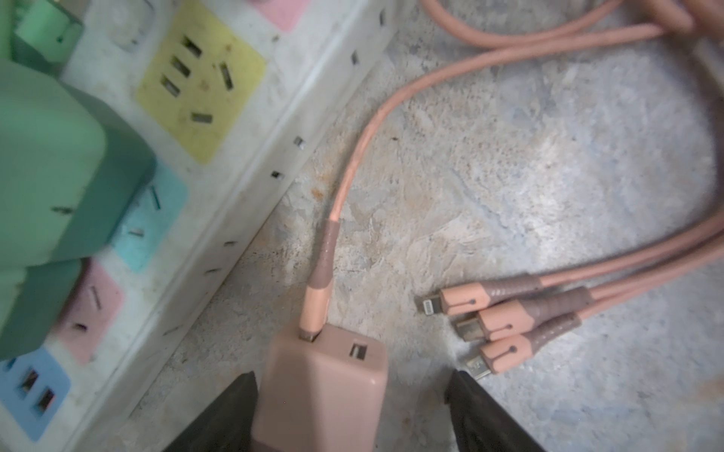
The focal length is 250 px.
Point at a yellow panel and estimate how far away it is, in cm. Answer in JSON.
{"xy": [199, 77], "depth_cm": 7.5}
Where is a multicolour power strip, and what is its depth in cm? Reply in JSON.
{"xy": [250, 167], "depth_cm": 7.5}
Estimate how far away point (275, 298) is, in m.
0.108
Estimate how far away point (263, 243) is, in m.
0.108
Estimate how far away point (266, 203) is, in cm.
9.5
